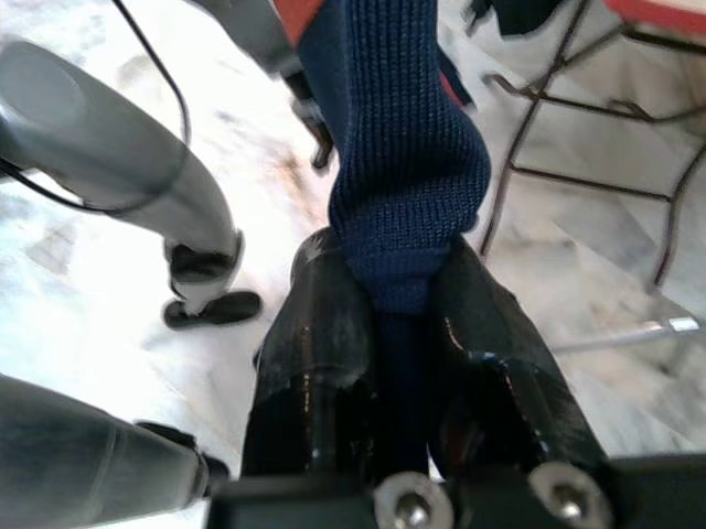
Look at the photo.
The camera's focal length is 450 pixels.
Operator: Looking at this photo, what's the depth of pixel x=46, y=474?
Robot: 260 mm
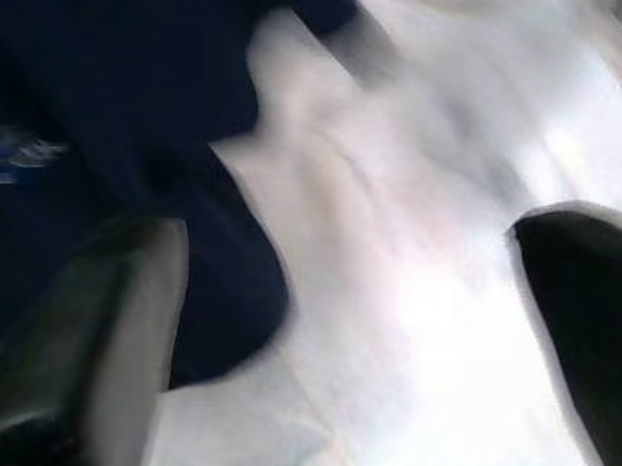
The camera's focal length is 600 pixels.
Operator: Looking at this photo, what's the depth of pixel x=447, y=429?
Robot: 677 mm
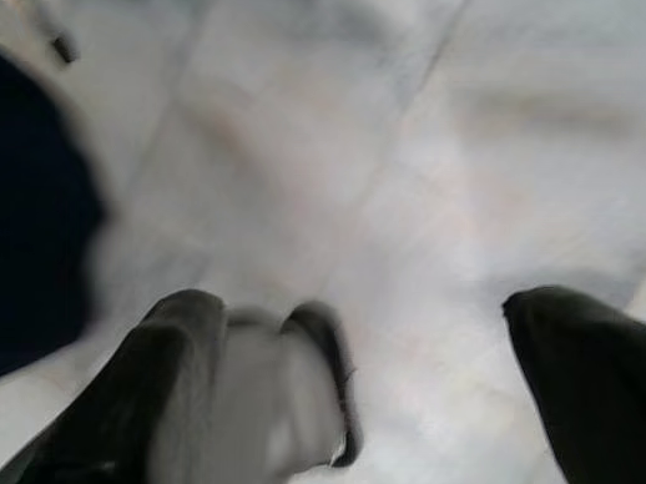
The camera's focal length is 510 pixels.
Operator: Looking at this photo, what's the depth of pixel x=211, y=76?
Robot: 631 mm
